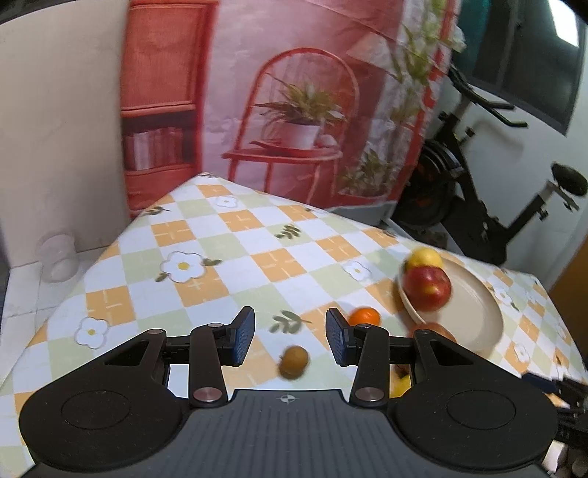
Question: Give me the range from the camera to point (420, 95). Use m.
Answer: 0.977 meters

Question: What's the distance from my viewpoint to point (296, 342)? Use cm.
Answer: 28.0 centimeters

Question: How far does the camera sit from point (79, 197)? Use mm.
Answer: 810 millimeters

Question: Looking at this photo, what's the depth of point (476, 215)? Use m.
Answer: 1.030 meters

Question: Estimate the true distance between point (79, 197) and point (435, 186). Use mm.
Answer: 1615 millimeters

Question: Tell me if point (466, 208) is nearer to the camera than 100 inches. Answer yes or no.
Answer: yes

